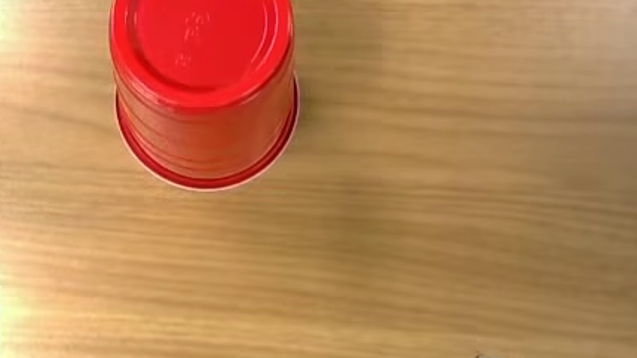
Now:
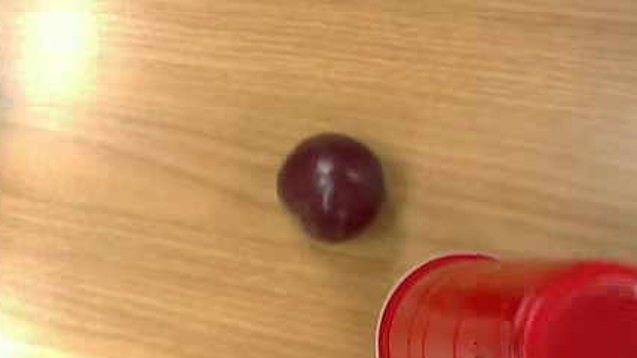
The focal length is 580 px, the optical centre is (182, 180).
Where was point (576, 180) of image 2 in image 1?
[427, 72]
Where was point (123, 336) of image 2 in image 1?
[2, 280]
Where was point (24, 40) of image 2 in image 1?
out of view
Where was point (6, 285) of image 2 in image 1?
out of view
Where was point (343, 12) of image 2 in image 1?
out of view
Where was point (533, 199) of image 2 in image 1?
[386, 97]
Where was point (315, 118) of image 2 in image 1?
hidden
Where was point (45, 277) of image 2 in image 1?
out of view
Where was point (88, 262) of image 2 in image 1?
out of view
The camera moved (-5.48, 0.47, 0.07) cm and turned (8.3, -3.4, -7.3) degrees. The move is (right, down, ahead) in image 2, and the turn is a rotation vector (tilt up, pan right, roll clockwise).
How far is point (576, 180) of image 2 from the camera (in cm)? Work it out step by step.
In image 1: (427, 72)
Lens distortion: too large to triangulate
Depth by eye ≈ 29.5 cm
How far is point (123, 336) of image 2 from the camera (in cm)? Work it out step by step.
In image 1: (2, 280)
Lens distortion: small
Without the rotation = (2, 280) rotated by (-8.3, 3.4, 7.3) degrees = (17, 344)
Shift in x = 17 − 123 = -106 px
Pixels from centre = 17 − 182 = -165 px
Depth = (focal length × move right − pixels from centre × move ahead) / shift = (580 × (-5.48) − (-165) × 0.07) / (-106) = (-3178.4 − (-11.55)) / (-106) = -3166.85 / (-106) = 29.9 cm
